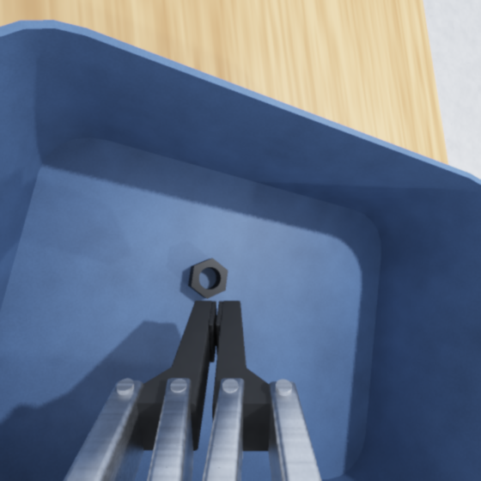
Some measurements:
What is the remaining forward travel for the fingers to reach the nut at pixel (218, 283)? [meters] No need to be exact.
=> 0.04 m.
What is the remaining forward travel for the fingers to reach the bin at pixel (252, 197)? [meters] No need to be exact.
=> 0.07 m.
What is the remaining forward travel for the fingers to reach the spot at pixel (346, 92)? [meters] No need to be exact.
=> 0.14 m.
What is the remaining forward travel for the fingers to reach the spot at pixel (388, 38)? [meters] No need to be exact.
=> 0.17 m.
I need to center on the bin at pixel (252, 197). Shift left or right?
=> Right.
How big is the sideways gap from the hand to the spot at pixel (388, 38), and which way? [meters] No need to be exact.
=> 0.13 m right.
